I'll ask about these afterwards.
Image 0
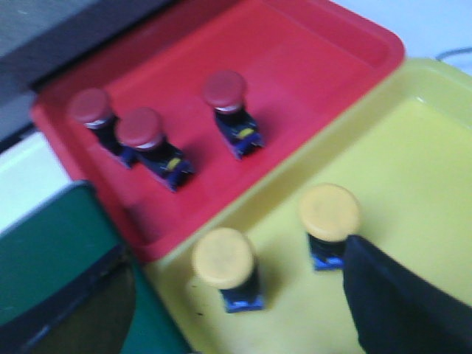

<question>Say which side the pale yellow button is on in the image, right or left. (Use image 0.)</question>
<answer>right</answer>
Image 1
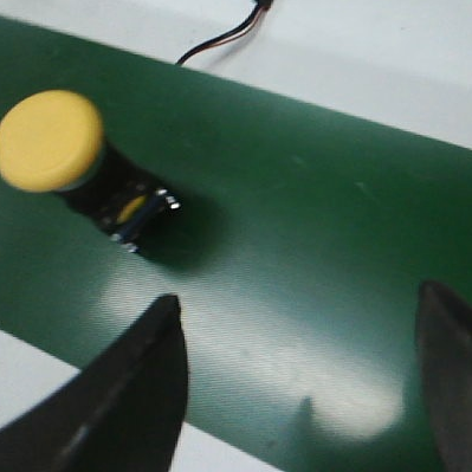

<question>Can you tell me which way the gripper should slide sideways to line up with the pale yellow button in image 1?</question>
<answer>left</answer>
